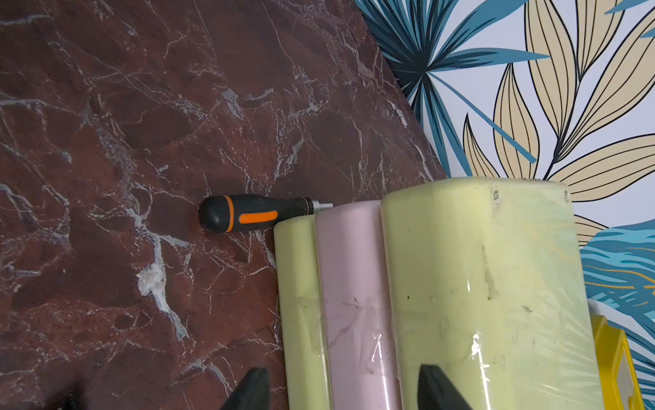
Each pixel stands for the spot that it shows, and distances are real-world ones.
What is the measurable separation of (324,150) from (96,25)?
24.7 centimetres

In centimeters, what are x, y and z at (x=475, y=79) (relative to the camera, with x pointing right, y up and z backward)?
(22.9, 18.0, -46.1)

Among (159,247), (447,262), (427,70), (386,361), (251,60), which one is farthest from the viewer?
(427,70)

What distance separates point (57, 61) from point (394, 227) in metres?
0.289

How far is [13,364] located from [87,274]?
63 millimetres

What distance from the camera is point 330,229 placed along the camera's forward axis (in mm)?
243

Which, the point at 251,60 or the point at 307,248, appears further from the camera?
the point at 251,60

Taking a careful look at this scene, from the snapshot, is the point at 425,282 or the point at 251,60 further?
the point at 251,60

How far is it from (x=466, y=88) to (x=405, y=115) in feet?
0.338

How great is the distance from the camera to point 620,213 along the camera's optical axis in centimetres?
45.7

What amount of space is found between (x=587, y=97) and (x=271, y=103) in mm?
418

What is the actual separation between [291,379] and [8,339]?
209 millimetres

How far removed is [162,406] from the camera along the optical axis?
259 millimetres

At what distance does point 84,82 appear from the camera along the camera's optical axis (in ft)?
0.864

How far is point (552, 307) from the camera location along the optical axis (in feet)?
0.655

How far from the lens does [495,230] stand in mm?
165

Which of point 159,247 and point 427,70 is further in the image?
point 427,70

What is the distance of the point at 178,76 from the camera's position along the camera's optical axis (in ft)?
1.014

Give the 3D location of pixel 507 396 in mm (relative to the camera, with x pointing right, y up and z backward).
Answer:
(95, -94, -157)

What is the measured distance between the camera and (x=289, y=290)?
296 millimetres

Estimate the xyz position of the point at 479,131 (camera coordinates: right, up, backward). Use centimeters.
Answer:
(25.6, 11.6, -50.5)

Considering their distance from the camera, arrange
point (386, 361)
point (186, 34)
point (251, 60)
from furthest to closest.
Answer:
point (251, 60)
point (186, 34)
point (386, 361)

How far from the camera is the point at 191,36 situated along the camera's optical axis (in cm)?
32.3
